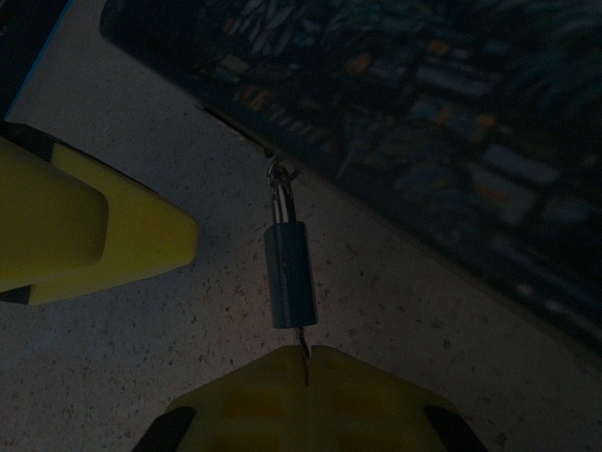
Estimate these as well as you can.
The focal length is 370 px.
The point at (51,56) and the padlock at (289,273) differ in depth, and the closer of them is the padlock at (289,273).
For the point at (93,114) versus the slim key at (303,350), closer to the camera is the slim key at (303,350).
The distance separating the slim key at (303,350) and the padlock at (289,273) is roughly 1.9 centimetres.
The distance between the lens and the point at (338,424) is 5.9 centimetres.
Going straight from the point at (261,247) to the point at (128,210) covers 5.2 centimetres.
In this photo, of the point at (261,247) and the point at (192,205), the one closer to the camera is the point at (261,247).
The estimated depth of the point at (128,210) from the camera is 12.5 centimetres.
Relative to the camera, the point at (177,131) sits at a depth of 21.9 centimetres.
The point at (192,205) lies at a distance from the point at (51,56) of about 43.0 centimetres.
